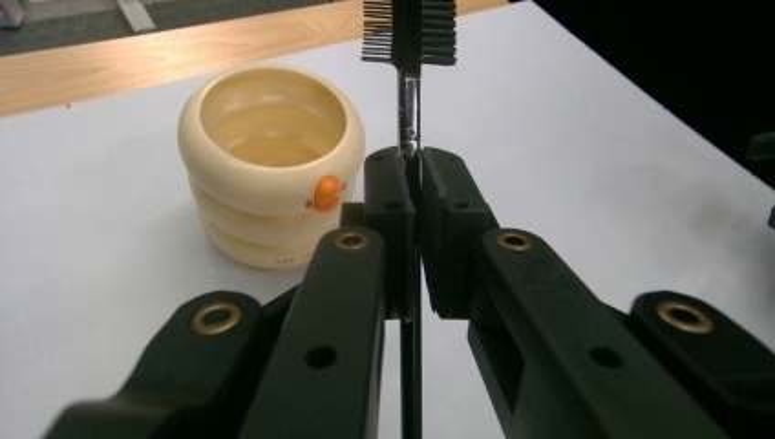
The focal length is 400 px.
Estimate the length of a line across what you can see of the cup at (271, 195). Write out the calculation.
Real size: about 12.4 cm
Edge pixels: (271, 66), (271, 267)
Size in pixels = 267 - 66 = 201 px
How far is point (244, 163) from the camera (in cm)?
19.6
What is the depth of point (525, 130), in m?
0.418
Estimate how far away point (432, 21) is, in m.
0.111
